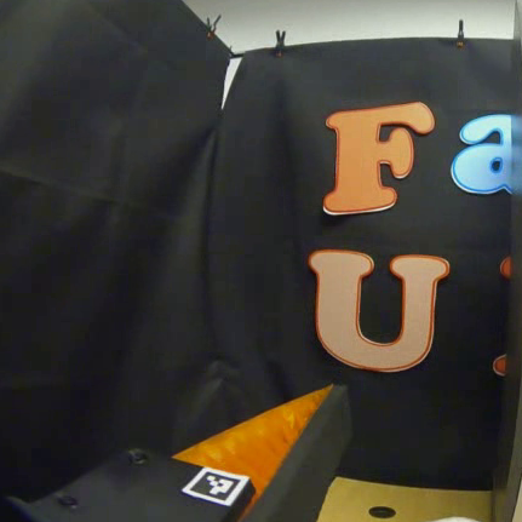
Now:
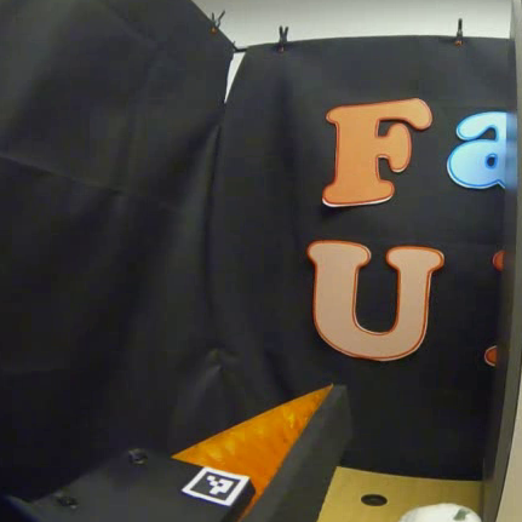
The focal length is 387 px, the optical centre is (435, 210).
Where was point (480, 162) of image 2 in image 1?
[485, 167]
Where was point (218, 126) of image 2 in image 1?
[215, 133]
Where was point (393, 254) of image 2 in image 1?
[396, 263]
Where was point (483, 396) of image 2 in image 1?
[494, 407]
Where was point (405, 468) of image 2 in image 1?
[412, 478]
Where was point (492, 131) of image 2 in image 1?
[496, 134]
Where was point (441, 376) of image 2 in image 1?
[448, 385]
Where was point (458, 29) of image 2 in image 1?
[459, 31]
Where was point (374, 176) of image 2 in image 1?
[376, 182]
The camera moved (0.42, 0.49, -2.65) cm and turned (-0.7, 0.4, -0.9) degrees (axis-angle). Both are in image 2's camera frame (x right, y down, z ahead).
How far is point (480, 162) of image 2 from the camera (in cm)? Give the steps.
Match in image 1: (485, 167)
Lens distortion: too large to triangulate
Depth by eye: about 95.0 cm
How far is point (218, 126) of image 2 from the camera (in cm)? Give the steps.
Match in image 1: (215, 133)
Lens distortion: too large to triangulate
Depth by eye: about 91.1 cm
